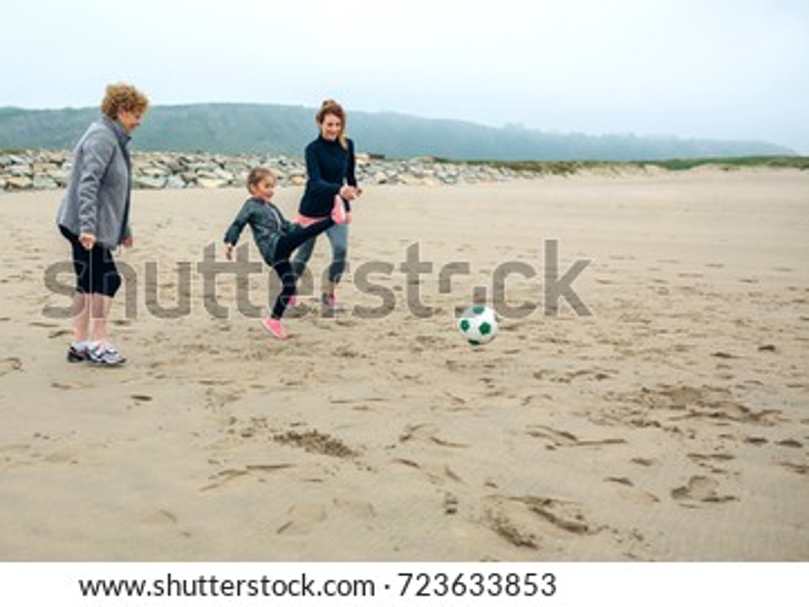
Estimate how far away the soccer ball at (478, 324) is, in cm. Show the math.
Edges: (478, 304), (478, 345)
True size ≈ 30.2 cm
Size in pixels = 345 - 304 = 41 px
Focal length ≈ 690 px
Distance = focal length × true size / size in pixels = 690 × 30.2 / 41 = 508.2 cm
